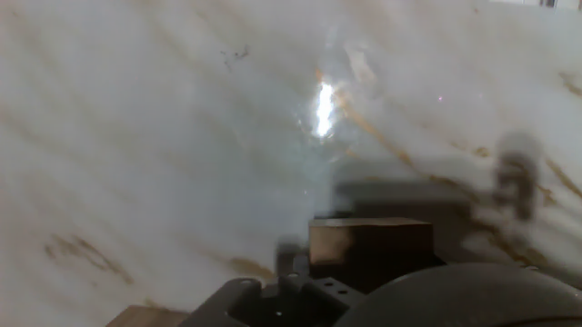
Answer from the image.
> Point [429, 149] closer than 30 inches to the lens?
Yes
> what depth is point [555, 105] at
13.5 inches
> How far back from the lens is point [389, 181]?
14.1 inches
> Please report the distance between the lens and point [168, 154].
14.8 inches
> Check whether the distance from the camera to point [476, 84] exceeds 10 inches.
Yes
